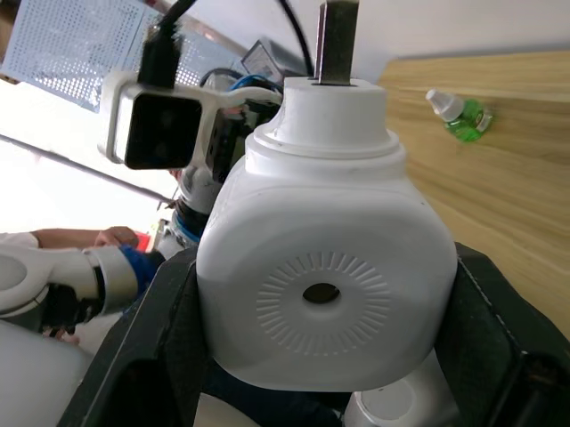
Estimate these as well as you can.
If the green bottle at pixel <468, 119> were pushed to the left in the image, would it end up nearer the photo's centre? yes
What sign is the white cap at pixel <448, 104>'s horizontal offset from centre if rightward counts as positive, negative or positive? positive
